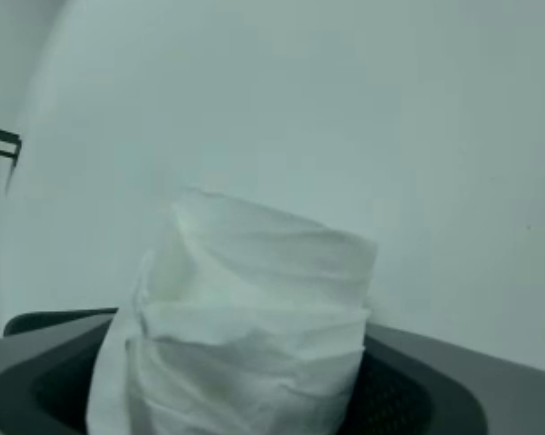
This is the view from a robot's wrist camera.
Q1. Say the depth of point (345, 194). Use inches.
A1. Its depth is about 5 inches.

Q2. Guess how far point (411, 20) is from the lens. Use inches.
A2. Roughly 4 inches from the viewpoint.

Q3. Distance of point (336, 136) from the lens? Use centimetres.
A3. Looks like 13 centimetres.

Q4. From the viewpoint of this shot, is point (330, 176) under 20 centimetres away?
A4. yep

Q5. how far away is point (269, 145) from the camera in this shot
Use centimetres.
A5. About 14 centimetres from the camera.

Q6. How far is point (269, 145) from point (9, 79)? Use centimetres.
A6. Just about 221 centimetres.

